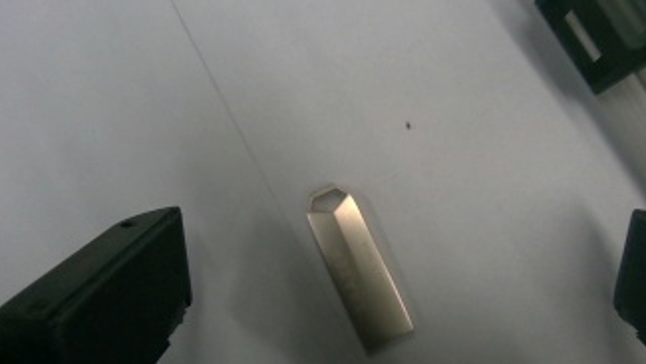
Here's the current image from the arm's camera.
The breadth of the small metal USB stick at (361, 267) is about 0.5 inches.
At full length, the small metal USB stick at (361, 267) measures close to 1.5 inches.
Comparing the small metal USB stick at (361, 267) with the box at (637, 23), the nearer to the camera is the box.
